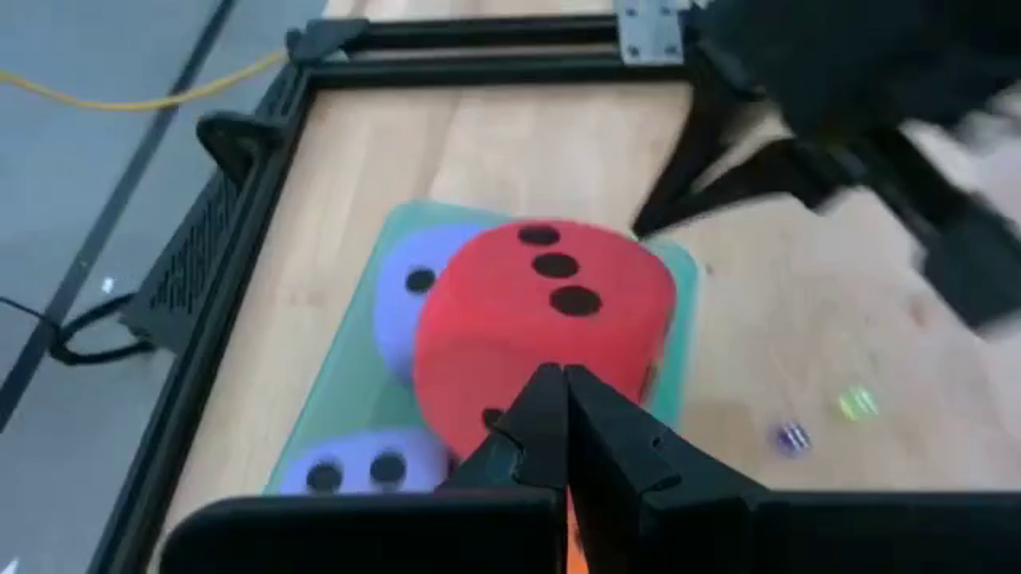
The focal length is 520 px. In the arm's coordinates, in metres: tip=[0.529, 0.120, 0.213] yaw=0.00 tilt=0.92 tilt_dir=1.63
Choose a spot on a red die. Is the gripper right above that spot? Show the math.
Red die: at (543, 319)
Going straight down, the gripper lands at: (564, 529)
Gap right in the picture ≈ -0.004 m
Gap up in the picture ≈ 0.039 m
Picture right, in the arm's axes = (cos(yaw), sin(yaw)) = (cos(0.00), sin(0.00)) = (1.000, 0.000)
Picture up, in the arm's axes = (-sin(yaw), cos(yaw)) = (0.000, 1.000)
Move = gap right × picture right + gap up × picture up = -0.004 × (1.000, 0.000) + 0.039 × (0.000, 1.000) = (-0.004, 0.039) m
New position = tip + move = (0.529, 0.120) + (-0.004, 0.039) = (0.525, 0.159) m
Distance to move = √((-0.004)² + 0.039²) = 0.039 m
Lined up (within 0.02 m)? 0.039 ≥ 0.02, so no
